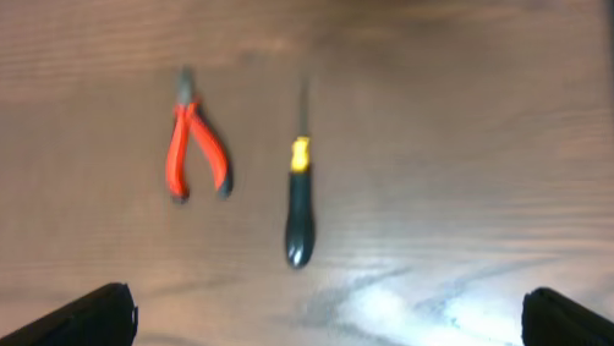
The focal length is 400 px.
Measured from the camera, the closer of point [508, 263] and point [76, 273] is point [508, 263].
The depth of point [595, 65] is twenty-seven centimetres.
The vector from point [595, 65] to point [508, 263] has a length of sixteen centimetres.
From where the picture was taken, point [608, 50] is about twenty-seven centimetres away.
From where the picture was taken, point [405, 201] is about thirty-one centimetres away.
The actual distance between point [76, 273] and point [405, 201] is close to thirty-one centimetres.
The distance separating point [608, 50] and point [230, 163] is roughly thirty centimetres.
